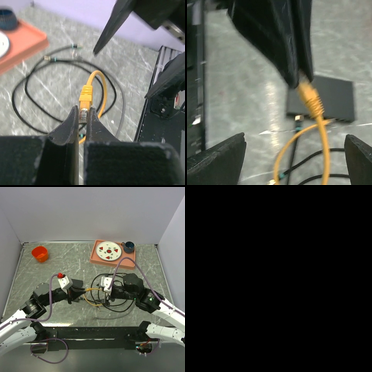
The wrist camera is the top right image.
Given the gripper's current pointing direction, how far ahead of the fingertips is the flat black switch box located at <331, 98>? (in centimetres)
24.7 cm
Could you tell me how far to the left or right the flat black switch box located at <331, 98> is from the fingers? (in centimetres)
right by 7.2 cm
